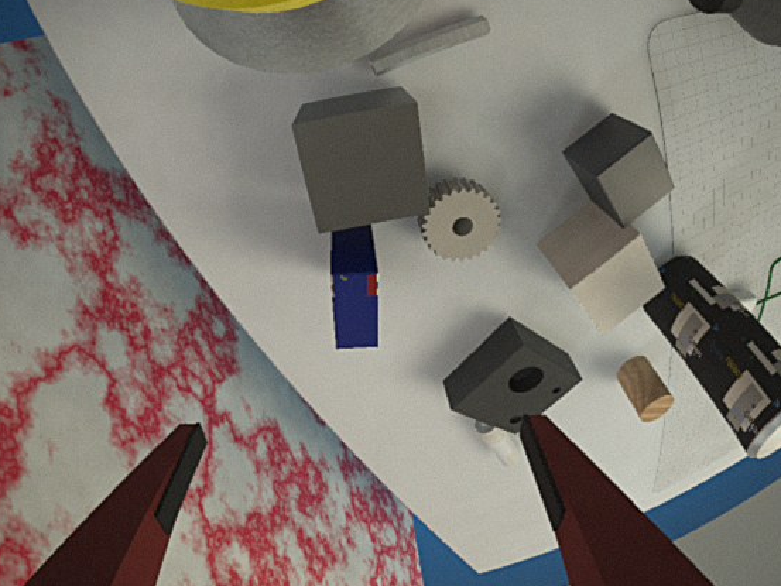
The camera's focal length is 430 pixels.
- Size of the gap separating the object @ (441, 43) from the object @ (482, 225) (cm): 5.8
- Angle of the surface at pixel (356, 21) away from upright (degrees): 24
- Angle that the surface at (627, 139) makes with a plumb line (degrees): 1
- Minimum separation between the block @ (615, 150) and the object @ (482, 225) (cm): 4.4
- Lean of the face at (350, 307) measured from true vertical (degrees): 90
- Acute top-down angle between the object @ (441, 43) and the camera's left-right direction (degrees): 24
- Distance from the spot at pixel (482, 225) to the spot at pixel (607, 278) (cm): 6.7
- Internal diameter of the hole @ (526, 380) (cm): 2.4
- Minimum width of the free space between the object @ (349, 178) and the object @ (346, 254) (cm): 0.9
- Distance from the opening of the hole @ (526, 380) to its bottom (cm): 1.2
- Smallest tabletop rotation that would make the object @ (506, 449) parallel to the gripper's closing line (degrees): 61
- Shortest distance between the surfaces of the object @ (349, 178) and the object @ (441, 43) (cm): 0.6
